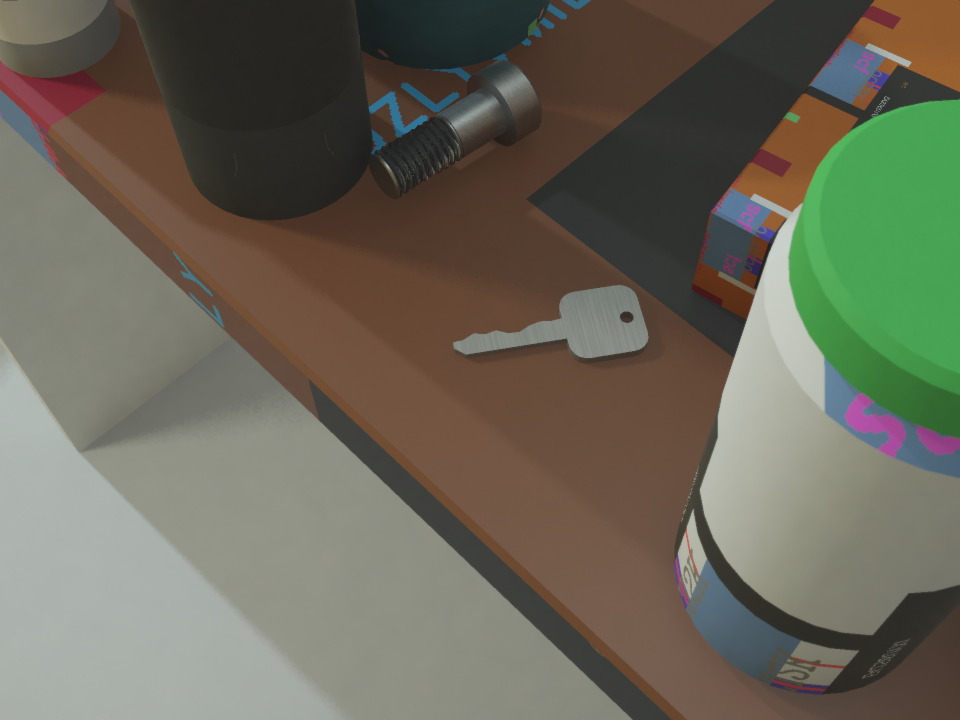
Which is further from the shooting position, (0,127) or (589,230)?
(0,127)

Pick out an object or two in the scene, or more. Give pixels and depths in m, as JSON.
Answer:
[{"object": "key", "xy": [576, 327], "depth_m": 0.334}]

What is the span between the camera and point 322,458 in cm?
108.1

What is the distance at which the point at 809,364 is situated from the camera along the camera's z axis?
185 mm

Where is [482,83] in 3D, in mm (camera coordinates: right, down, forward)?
(1, -85, 360)

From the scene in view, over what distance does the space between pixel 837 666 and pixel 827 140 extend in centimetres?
14.6

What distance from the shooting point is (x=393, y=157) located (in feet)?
1.142

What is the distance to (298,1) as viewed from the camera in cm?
29.5

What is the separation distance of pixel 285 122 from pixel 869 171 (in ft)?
0.614

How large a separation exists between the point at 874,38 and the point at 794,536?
190 millimetres

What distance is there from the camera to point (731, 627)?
26.5cm

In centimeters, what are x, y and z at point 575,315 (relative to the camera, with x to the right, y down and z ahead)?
(2.8, -1.3, 33.6)

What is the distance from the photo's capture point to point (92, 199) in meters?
0.395

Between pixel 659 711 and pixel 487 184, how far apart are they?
16.8 cm

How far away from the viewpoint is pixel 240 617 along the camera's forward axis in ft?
3.290

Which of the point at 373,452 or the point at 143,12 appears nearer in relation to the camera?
the point at 143,12

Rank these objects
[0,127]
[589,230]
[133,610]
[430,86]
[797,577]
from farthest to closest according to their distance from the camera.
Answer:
[133,610] > [0,127] > [430,86] > [589,230] > [797,577]

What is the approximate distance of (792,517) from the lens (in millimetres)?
211
